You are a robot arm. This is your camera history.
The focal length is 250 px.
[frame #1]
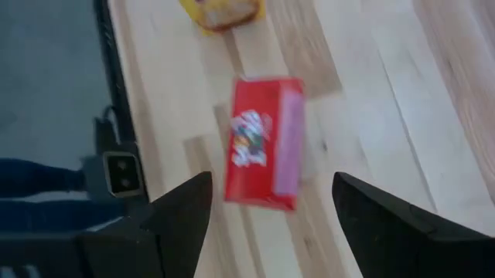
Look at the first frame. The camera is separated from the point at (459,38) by 23.0 centimeters.
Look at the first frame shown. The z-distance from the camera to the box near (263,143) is 13.2 centimeters.
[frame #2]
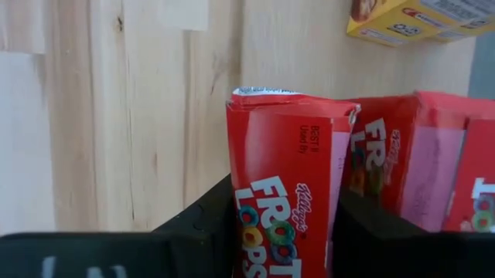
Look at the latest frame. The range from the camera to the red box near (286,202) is 6.9 centimeters.
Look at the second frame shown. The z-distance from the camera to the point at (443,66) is 19.6 centimeters.
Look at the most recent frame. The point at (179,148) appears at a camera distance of 21.0 centimeters.
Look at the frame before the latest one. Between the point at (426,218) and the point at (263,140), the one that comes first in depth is the point at (426,218).
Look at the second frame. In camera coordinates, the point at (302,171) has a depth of 6.6 centimeters.
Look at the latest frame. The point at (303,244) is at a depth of 7.1 centimeters.
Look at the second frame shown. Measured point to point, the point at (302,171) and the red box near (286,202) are 1.0 centimeters apart.
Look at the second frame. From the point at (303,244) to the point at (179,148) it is 15.9 centimeters.
